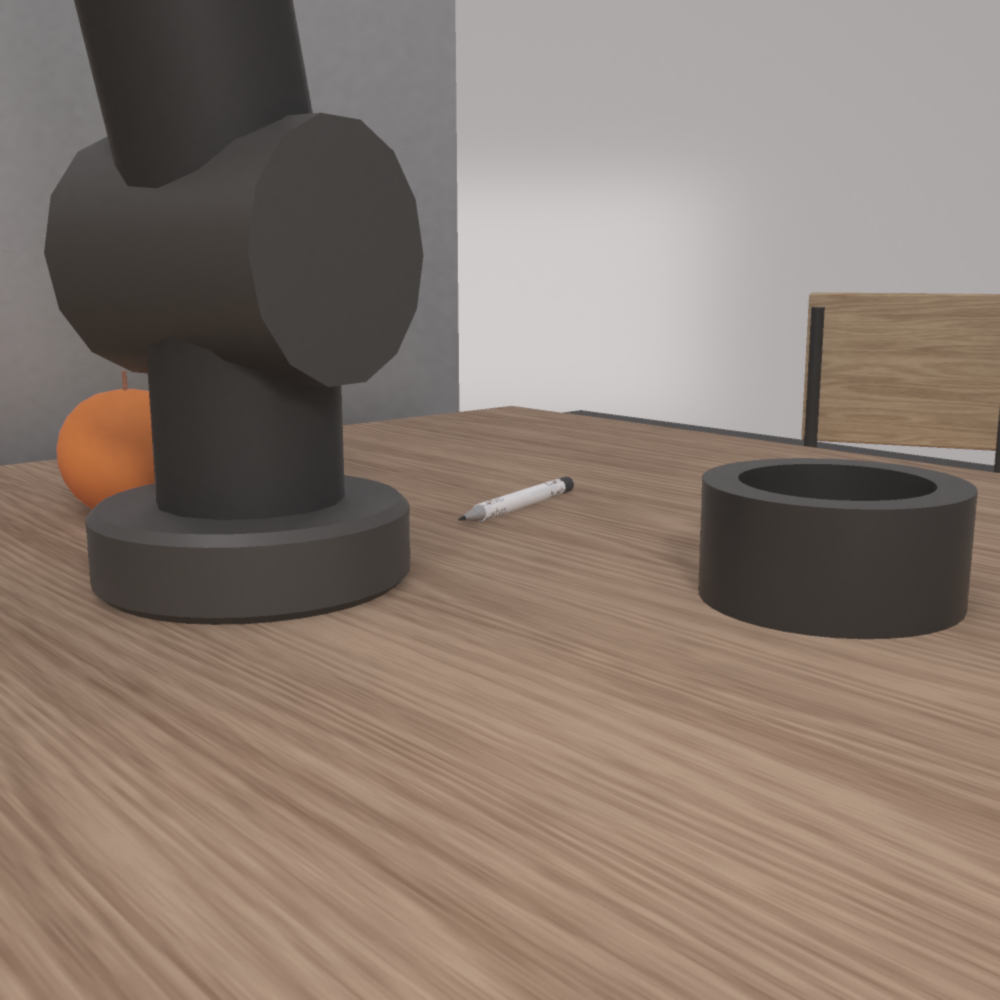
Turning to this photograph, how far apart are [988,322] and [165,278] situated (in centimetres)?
216.4

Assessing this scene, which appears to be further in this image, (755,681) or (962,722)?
(755,681)

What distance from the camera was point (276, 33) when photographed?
0.410m

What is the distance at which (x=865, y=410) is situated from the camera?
7.802 feet

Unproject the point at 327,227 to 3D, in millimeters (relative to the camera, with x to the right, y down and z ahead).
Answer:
(-64, -101, 420)

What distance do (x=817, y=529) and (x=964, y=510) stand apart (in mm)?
58

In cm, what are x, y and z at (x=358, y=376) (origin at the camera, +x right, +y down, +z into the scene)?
(-5.6, -4.9, 44.4)

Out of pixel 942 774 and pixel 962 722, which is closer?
pixel 942 774

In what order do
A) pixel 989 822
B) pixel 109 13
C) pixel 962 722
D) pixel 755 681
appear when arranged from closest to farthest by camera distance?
pixel 989 822, pixel 962 722, pixel 755 681, pixel 109 13

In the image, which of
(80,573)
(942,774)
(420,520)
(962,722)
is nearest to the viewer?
(942,774)

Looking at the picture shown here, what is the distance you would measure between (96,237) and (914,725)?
1.100 feet

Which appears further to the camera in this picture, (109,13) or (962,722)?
(109,13)

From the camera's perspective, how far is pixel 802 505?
15.89 inches

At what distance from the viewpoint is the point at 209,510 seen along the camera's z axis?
0.442 m

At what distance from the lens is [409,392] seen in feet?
3.566

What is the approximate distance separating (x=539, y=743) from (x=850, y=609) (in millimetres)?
146

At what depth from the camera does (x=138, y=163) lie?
0.414m

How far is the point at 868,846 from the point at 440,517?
0.364m

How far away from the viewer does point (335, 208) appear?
422 millimetres

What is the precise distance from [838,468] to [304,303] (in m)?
0.235

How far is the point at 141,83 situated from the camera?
15.67 inches

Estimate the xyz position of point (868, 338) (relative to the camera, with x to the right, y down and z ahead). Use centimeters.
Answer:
(76.6, -33.6, 234.8)

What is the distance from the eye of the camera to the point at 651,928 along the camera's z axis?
232 mm
